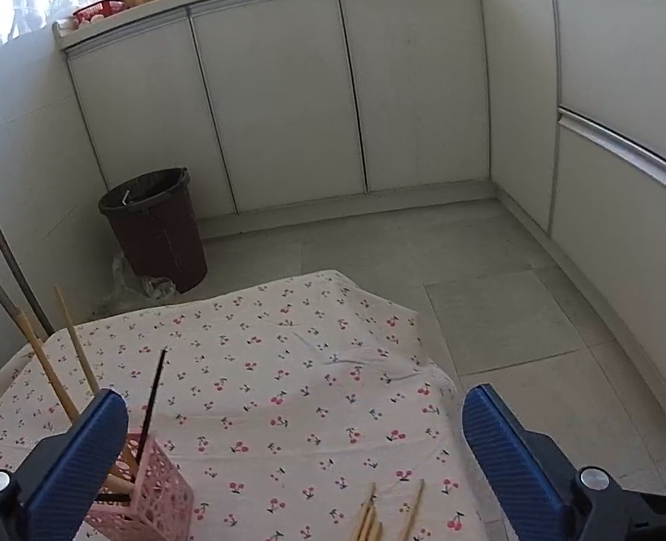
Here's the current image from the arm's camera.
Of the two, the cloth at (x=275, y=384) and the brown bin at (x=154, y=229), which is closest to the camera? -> the cloth
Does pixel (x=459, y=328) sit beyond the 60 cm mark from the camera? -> yes
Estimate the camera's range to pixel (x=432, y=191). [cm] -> around 127.5 cm
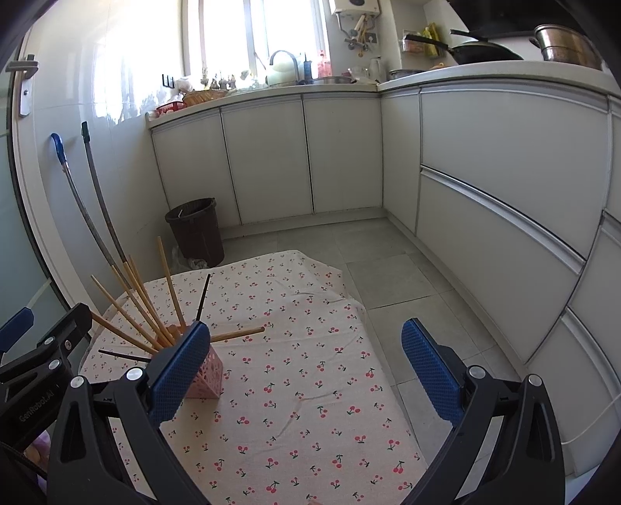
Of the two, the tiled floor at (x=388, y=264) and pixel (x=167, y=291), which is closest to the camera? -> pixel (x=167, y=291)
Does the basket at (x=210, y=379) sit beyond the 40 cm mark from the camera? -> no
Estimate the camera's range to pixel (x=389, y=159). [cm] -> around 108.1 cm
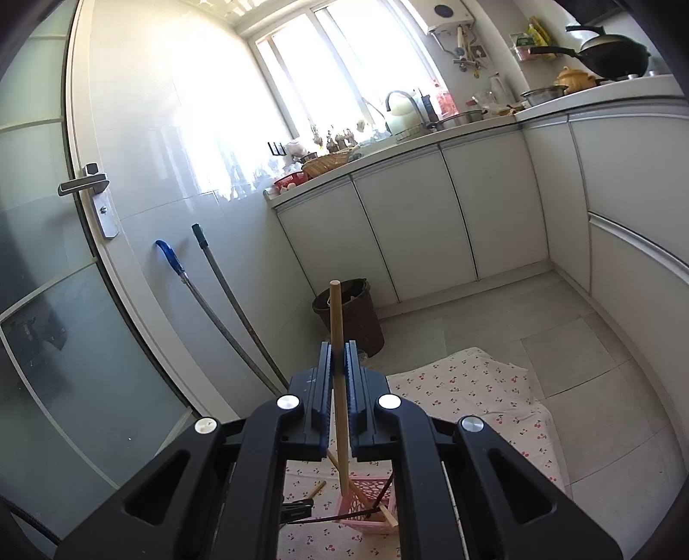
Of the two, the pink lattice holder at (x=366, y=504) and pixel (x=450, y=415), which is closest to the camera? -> the pink lattice holder at (x=366, y=504)
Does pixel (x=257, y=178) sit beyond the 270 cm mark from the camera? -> no
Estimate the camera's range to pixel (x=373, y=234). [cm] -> around 115.5 cm
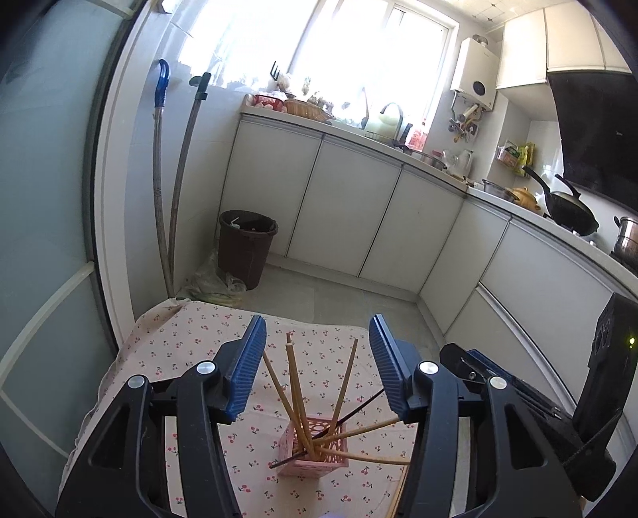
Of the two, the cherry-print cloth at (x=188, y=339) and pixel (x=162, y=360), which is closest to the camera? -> pixel (x=162, y=360)
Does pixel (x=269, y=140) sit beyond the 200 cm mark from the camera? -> no
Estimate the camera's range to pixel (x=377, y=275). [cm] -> around 132.5 cm
